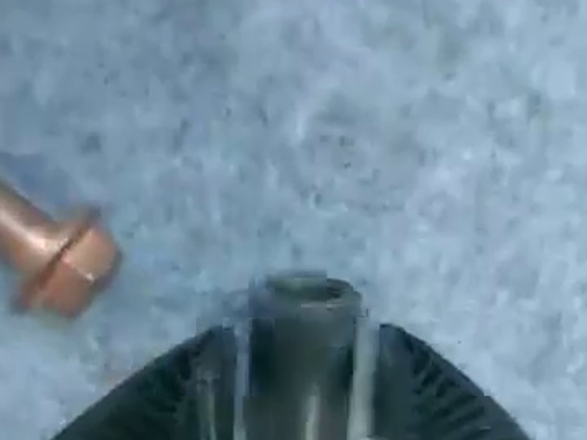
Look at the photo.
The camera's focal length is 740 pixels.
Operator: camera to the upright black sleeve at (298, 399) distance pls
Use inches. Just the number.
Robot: 4.3
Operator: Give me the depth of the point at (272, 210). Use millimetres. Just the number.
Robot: 123
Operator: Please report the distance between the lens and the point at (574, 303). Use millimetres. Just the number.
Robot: 128
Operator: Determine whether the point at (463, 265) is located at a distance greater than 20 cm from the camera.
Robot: no
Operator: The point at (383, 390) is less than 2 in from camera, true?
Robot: no
